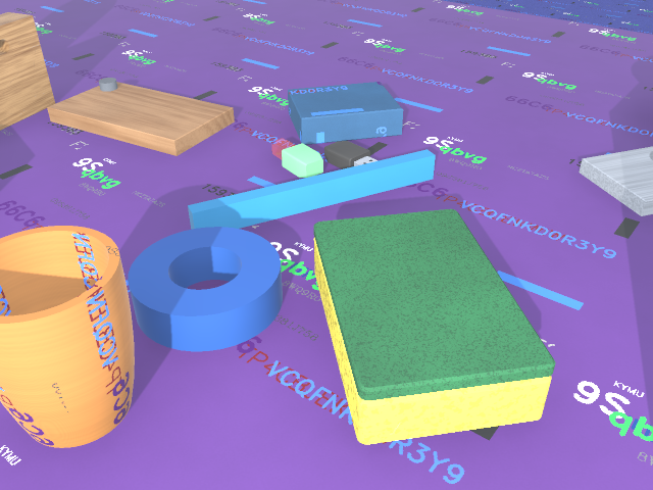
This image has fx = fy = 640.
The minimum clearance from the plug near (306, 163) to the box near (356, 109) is 1.4 centimetres.
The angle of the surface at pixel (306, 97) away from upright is 90°.
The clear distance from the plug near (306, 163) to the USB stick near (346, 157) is 0.9 centimetres.
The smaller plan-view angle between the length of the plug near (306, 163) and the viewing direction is 37°.
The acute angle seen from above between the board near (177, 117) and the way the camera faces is 60°.
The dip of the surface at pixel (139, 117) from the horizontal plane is 0°.
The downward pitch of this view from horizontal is 34°.
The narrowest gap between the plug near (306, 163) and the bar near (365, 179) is 2.4 centimetres.
